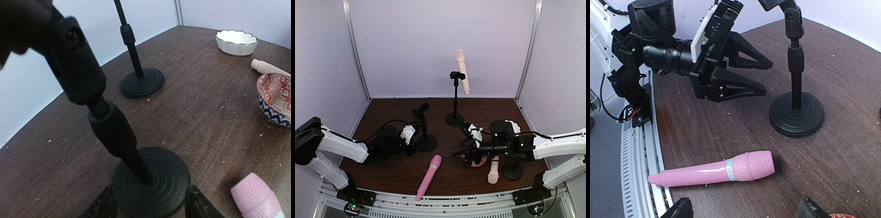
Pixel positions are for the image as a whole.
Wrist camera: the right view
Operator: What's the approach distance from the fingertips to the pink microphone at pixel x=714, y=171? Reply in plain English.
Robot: In the pointing direction, the distance still to close between the jaws and the pink microphone at pixel x=714, y=171 is 5.1 inches.
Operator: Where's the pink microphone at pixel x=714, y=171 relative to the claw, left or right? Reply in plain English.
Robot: The pink microphone at pixel x=714, y=171 lies to the gripper's left.
